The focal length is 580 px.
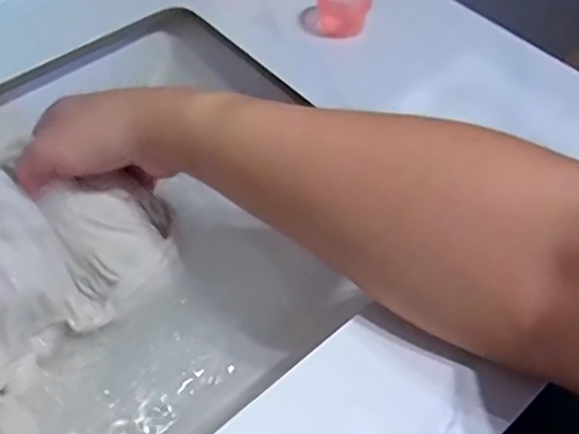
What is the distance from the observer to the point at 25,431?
366 mm

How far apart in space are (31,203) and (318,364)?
0.216 m

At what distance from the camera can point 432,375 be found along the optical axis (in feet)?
0.983

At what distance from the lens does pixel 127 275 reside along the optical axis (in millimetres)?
400

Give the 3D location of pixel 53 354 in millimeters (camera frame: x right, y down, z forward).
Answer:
(-161, 94, 389)

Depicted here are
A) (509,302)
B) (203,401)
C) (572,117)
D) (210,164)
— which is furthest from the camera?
(572,117)

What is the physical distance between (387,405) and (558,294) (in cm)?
9.8

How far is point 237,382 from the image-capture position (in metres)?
0.380

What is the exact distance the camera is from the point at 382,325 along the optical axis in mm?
317

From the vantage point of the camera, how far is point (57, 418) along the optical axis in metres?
0.371

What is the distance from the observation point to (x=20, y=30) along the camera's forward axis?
0.473 m

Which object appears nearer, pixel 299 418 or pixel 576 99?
pixel 299 418

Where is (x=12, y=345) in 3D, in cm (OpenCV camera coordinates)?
(-17.9, 8.3, 36.8)

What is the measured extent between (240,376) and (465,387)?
0.151 m

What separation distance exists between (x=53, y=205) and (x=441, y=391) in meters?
0.268

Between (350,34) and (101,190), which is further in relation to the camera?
(350,34)

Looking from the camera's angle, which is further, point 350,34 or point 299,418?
point 350,34

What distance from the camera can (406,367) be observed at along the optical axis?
11.90 inches

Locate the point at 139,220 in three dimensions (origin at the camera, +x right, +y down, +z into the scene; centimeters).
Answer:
(-10.6, 0.3, 40.4)

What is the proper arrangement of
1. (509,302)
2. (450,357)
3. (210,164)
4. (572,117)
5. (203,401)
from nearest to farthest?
(509,302)
(450,357)
(210,164)
(203,401)
(572,117)

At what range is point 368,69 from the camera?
445mm

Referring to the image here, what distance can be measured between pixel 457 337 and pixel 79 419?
0.247 m

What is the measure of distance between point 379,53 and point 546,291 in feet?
0.836
